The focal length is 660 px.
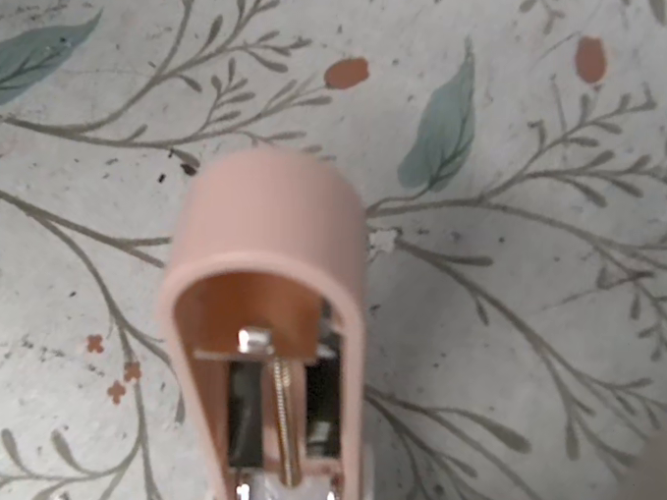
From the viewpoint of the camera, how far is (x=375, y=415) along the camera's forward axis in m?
0.128

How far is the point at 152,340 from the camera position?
0.435 ft

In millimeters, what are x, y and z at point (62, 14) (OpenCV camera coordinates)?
(-63, -51, 150)

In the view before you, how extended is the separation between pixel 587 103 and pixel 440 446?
71mm

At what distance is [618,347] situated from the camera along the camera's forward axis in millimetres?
130

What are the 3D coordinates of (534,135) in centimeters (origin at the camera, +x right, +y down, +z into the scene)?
(3.9, -2.1, 14.0)

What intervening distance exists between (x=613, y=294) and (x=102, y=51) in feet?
0.386

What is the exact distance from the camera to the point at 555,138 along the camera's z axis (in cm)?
13.9

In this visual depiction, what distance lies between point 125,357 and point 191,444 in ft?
0.071

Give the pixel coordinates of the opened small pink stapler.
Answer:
(263,220)

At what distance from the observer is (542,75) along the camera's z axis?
142 mm

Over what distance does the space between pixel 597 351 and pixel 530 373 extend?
0.043 feet

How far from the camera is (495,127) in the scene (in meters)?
0.140

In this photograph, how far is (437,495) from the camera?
4.91 inches

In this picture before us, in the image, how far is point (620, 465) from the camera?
0.412ft
